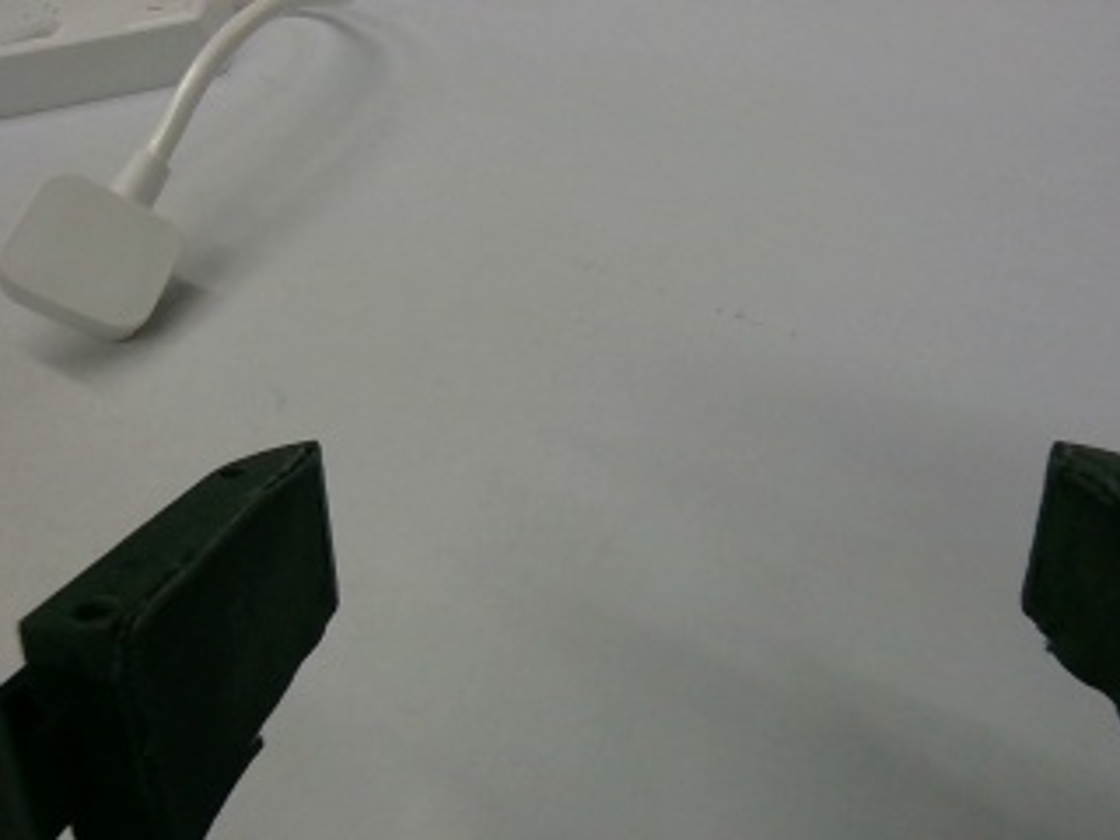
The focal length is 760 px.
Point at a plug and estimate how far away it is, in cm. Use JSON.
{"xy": [92, 253], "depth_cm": 20.1}
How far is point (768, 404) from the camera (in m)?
0.173
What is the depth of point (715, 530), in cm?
15.3
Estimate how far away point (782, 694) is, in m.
0.130
